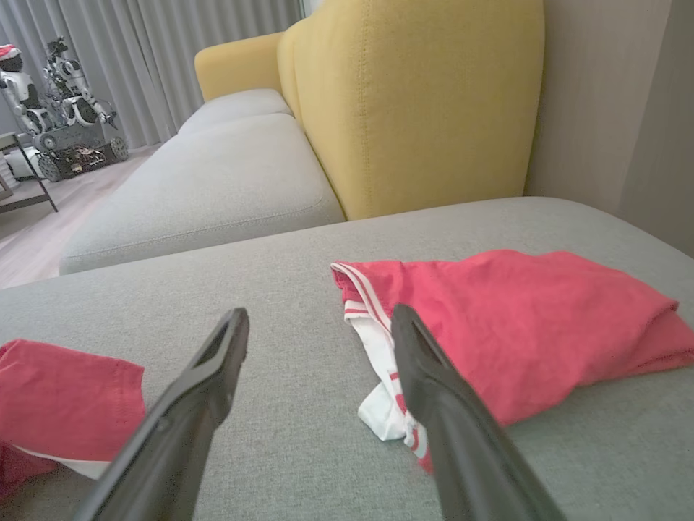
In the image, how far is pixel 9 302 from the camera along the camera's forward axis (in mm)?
405

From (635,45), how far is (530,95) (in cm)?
14.1

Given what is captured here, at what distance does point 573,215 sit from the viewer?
0.456 meters

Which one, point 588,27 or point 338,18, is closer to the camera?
point 588,27

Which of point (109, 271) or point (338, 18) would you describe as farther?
point (338, 18)

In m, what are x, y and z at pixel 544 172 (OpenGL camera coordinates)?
(0.326, 0.144, -0.627)

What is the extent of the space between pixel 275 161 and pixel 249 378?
677mm

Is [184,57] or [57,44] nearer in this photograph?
[57,44]

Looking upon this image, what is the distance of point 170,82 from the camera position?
3.285 metres

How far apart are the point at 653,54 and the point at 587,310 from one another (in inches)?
15.07

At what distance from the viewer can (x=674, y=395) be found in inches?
8.87

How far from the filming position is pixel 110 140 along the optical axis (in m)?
2.927

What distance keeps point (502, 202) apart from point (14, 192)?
11.991 feet

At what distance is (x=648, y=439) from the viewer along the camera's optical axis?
203mm

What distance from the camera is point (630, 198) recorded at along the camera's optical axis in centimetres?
51.8

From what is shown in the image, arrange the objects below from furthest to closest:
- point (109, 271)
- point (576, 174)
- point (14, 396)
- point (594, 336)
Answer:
point (576, 174) → point (109, 271) → point (594, 336) → point (14, 396)

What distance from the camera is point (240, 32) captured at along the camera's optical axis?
3.240 metres

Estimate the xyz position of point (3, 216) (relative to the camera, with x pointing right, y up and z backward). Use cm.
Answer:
(-221.2, 29.4, -208.3)

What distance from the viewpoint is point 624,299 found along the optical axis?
247 mm

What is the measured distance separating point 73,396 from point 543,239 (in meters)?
0.431

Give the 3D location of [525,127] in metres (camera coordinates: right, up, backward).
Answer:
(0.281, 0.209, -0.604)

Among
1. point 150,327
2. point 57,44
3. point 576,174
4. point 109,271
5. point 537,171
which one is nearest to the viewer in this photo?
point 150,327

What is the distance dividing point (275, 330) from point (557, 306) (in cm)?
20.7
